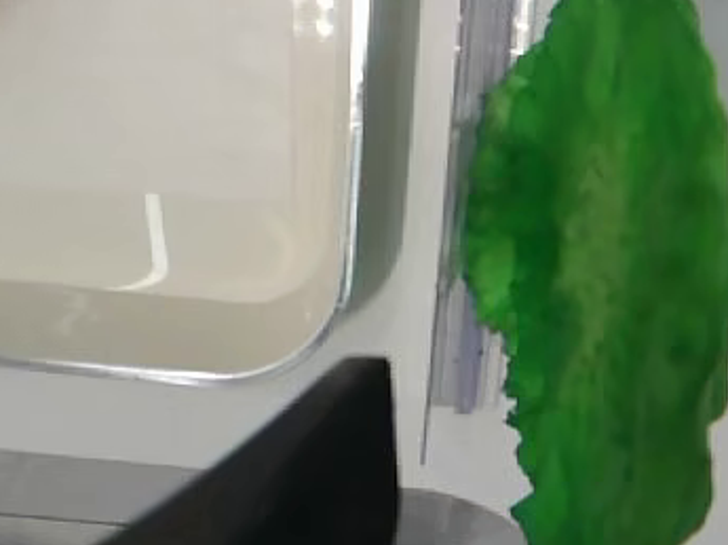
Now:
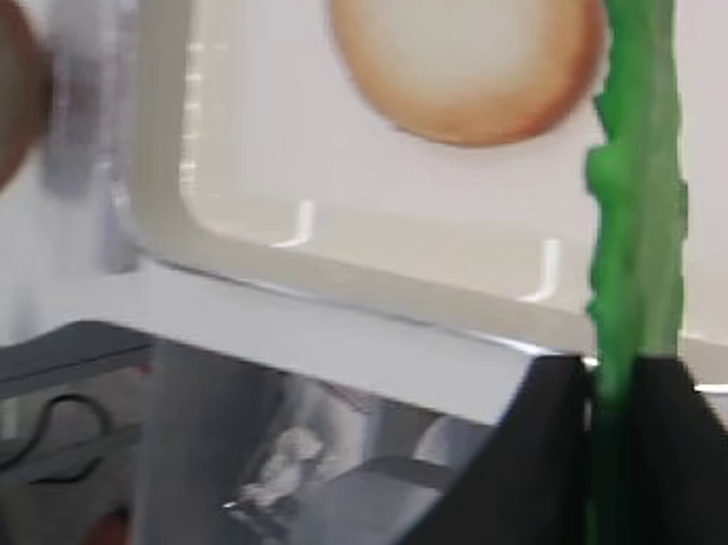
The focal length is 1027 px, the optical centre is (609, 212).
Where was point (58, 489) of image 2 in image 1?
out of view
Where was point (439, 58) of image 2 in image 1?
out of view
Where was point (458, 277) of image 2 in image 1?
out of view
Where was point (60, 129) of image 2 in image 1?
out of view
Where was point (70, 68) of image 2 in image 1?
out of view
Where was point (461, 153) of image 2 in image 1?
out of view
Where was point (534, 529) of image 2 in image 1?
on the gripper
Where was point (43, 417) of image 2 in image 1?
out of view
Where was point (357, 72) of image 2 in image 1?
out of view
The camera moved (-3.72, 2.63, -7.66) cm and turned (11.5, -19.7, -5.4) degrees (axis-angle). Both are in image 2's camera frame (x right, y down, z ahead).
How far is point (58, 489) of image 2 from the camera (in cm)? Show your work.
Same point in image 1: out of view, so can't triangulate
Depth ≈ 148.3 cm
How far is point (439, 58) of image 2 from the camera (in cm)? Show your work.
Same point in image 1: out of view, so can't triangulate
Depth ≈ 34.3 cm
